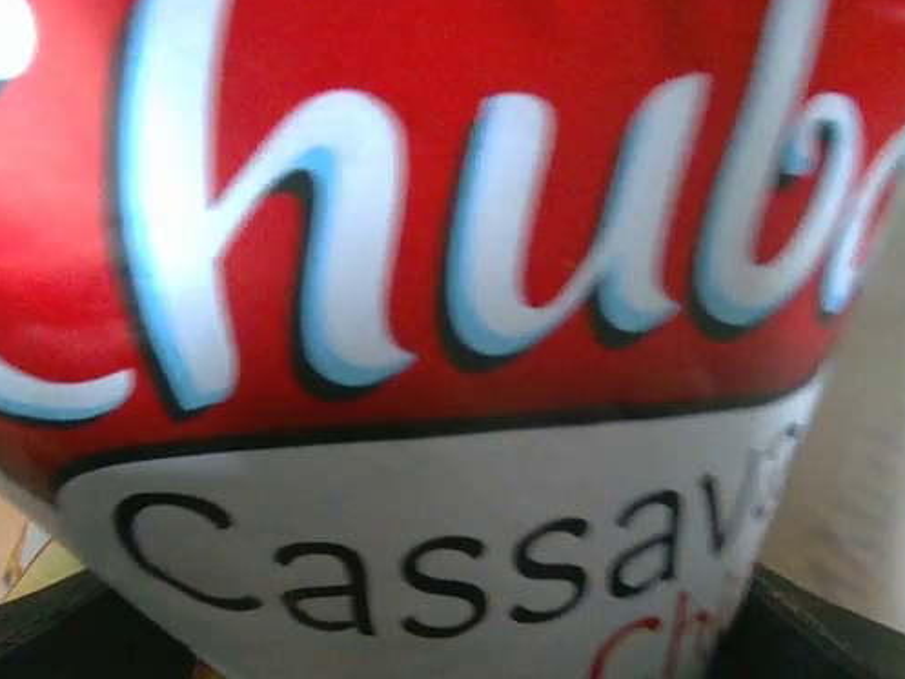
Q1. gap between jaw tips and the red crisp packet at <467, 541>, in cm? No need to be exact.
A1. Roughly 8 cm.

